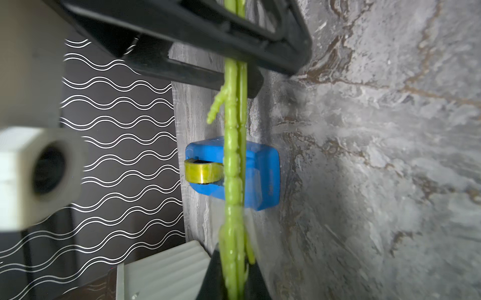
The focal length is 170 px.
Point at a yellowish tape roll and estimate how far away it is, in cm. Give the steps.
Position in the image: (203, 172)
Opposite edges: (202, 183), (204, 161)
Apparent span = √((204 - 202)² + (183 - 161)²) = 22 px
Real span ≈ 2.0 cm
Depth = focal length · real span / apparent span = 170 · 2.0 / 22 = 15.5 cm
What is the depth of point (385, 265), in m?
0.09
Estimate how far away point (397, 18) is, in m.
0.08
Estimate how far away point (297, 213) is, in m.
0.14
